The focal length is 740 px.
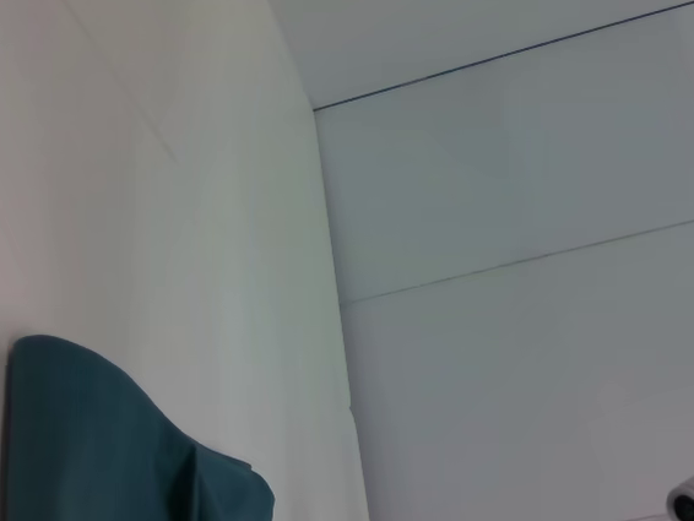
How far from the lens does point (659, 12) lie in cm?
124.0

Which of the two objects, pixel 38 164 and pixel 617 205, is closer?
pixel 38 164

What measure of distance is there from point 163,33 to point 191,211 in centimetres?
15.6

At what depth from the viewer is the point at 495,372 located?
1037 mm

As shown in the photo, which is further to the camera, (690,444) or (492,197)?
(492,197)

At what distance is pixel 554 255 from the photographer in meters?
1.095

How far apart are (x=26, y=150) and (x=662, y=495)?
2.767 feet

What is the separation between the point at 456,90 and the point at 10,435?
3.599 feet

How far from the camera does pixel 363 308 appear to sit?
3.716ft

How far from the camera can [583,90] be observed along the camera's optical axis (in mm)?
1212

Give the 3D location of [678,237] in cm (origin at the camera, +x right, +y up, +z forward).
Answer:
(46.4, 3.2, 106.4)

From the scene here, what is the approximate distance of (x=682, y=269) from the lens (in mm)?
1042

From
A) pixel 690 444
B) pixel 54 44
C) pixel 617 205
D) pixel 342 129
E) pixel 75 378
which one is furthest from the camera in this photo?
pixel 342 129

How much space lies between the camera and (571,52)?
1251mm

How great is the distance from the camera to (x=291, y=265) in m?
0.867

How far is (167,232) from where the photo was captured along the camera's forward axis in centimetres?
51.1

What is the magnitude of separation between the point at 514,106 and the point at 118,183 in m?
0.906

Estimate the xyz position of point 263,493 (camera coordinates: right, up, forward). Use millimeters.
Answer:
(-61, -169, 540)

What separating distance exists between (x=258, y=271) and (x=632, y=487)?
21.85 inches

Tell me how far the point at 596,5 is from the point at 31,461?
46.17 inches

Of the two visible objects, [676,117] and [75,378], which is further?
[676,117]

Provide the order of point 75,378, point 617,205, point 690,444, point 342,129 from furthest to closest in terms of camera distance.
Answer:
point 342,129 → point 617,205 → point 690,444 → point 75,378

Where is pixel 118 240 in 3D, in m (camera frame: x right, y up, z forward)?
(-0.132, 0.011, 0.430)
